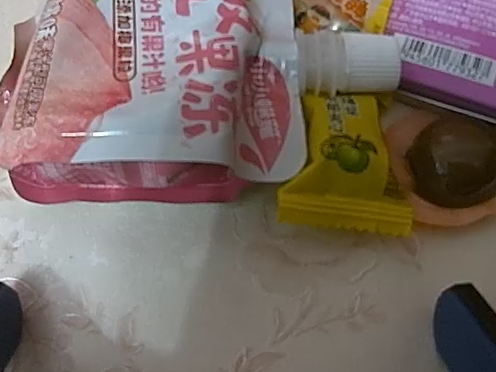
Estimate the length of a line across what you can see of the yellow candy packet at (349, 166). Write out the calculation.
True size ≈ 3.4 cm
Opposite edges: (342, 228), (359, 95)
Apparent size = sqrt((359 - 342)^2 + (228 - 95)^2) = 134 px
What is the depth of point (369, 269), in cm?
11.9
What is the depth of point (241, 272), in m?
0.119
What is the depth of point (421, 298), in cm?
11.4
